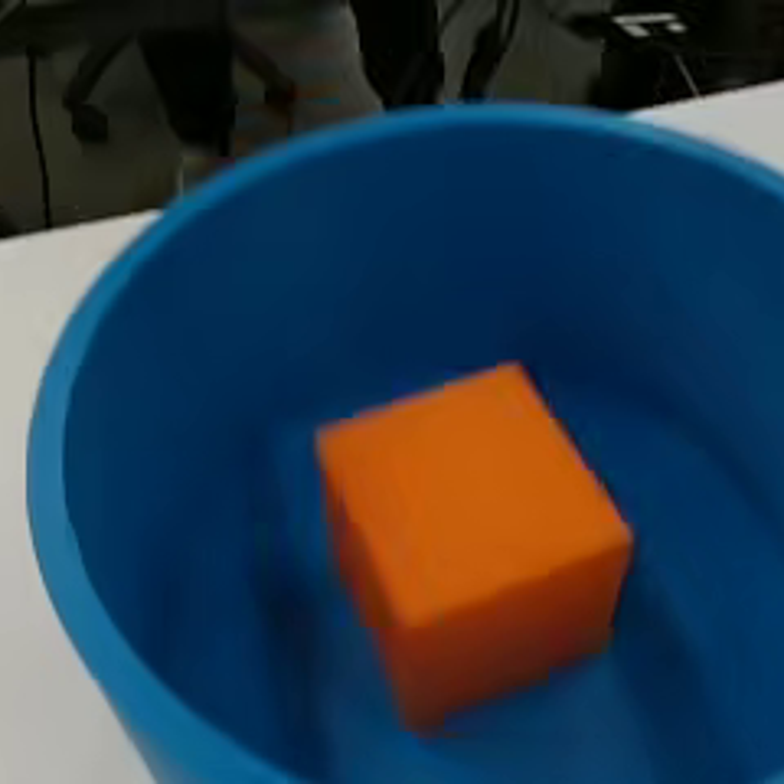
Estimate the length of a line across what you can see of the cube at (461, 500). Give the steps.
Real size ≈ 7.3 cm
Opposite edges: (417, 398), (540, 679)
Apparent size = sqrt((540 - 417)^2 + (679 - 398)^2) = 307 px
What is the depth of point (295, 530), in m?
0.27
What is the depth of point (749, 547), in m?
0.24
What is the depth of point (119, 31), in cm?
83.4
